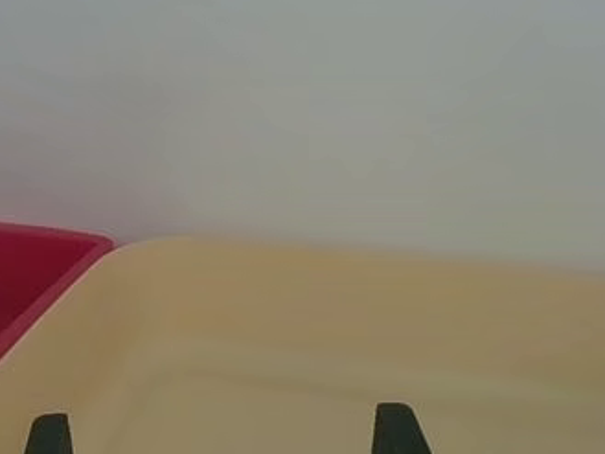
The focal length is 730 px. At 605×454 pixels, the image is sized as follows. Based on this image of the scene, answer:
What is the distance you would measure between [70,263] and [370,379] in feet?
0.65

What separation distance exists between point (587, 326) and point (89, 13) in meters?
0.33

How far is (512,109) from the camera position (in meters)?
0.40

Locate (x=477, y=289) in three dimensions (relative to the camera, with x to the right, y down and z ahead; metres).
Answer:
(0.095, 0.035, 0.419)

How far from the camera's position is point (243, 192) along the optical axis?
438 mm

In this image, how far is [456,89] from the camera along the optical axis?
39.9 centimetres

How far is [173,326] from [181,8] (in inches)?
7.45

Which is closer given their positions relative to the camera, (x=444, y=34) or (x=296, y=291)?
(x=444, y=34)

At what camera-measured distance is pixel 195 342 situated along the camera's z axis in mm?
447

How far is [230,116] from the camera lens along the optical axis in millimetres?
422

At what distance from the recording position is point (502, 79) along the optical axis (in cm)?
39.4

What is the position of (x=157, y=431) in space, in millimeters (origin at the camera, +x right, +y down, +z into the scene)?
(-78, 111, 380)

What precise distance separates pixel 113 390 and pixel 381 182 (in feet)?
0.64

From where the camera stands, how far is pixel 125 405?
1.301 feet

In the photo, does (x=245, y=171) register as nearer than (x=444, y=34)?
No

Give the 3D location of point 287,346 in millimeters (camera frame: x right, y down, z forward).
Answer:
(-10, 73, 443)

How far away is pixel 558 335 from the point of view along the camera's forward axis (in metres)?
0.42

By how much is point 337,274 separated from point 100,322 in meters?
0.14

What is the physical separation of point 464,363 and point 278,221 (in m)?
0.14

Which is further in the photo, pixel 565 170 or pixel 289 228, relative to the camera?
pixel 289 228

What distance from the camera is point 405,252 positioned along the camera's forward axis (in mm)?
427
